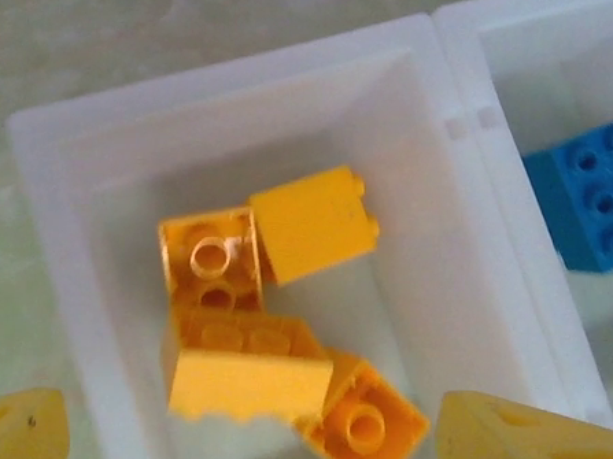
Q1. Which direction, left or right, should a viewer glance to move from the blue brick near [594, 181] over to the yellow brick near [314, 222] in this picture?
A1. left

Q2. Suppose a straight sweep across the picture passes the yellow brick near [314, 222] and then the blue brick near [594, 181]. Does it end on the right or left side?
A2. right

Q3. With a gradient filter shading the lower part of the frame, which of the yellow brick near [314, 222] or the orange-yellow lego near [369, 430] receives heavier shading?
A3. the orange-yellow lego

